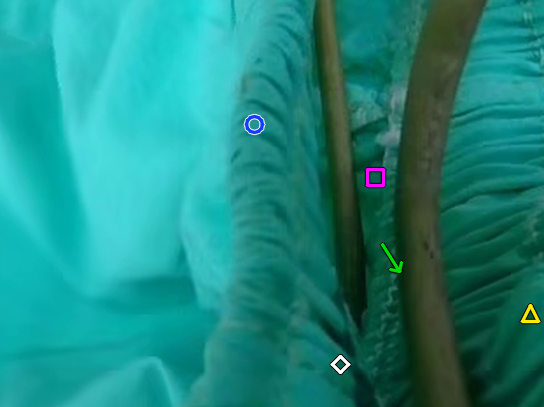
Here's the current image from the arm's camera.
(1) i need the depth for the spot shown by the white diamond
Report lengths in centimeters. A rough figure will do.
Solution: Looks like 7 centimetres.
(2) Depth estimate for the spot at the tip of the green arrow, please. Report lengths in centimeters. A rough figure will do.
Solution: Maybe 8 centimetres.
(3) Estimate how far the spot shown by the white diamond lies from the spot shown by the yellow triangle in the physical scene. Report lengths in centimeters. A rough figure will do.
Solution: About 2 centimetres apart.
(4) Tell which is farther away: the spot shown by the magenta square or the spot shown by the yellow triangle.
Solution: The spot shown by the magenta square is further.
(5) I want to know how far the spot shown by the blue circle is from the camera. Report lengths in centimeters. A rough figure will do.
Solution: Somewhere near 8 centimetres.
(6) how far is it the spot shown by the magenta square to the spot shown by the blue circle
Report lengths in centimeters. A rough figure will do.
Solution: Approximately 2 centimetres.
